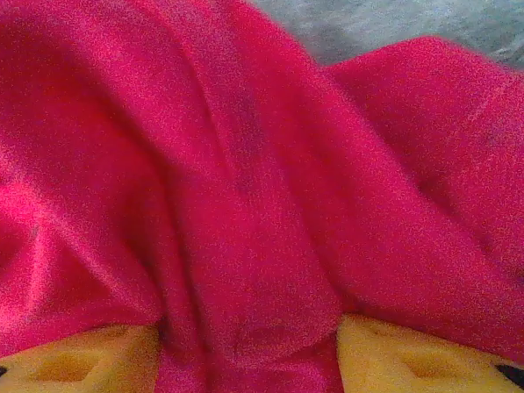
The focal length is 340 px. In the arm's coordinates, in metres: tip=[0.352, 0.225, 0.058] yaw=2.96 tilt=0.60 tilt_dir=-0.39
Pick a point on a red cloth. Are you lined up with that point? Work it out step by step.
Red cloth: pixel (169, 170)
Going straight down, the gripper lands at: (248, 329)
Error right in the image ≈ -0.016 m
Error up in the image ≈ 0.045 m
Image right, in the arm's axes = (cos(yaw), sin(yaw)) = (cos(2.96), sin(2.96)) = (-0.984, 0.181)
Image up, in the arm's axes = (-sin(yaw), cos(yaw)) = (-0.181, -0.984)
Move = error right × image right + error up × image up = -0.016 × (-0.984, 0.181) + 0.045 × (-0.181, -0.984) = (0.008, -0.047) m
New position = tip + move = (0.352, 0.225) + (0.008, -0.047) = (0.360, 0.178) m
Length of the move = √(0.008² + (-0.047)²) = 0.048 m
Lined up (within 0.02 m)? 0.048 ≥ 0.02, so no
